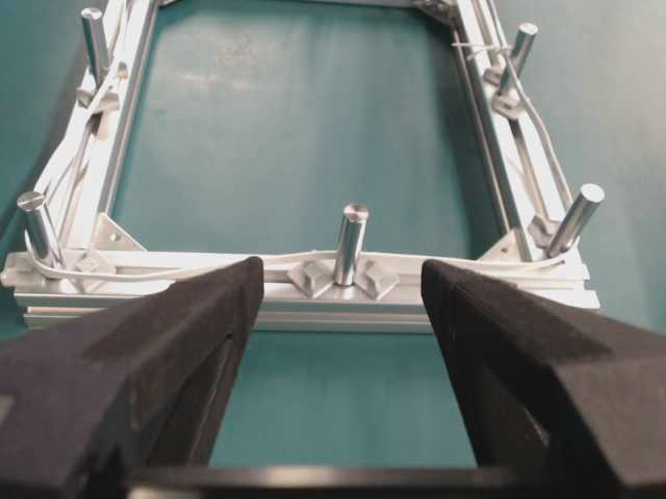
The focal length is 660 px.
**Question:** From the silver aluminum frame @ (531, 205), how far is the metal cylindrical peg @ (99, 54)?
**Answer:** 0.284 meters

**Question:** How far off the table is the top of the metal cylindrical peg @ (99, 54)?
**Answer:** 0.083 meters

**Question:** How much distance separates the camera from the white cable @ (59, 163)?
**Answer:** 0.388 meters

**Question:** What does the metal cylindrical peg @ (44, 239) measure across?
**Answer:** 0.012 meters

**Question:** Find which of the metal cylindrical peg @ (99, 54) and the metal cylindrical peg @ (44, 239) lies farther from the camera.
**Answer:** the metal cylindrical peg @ (99, 54)

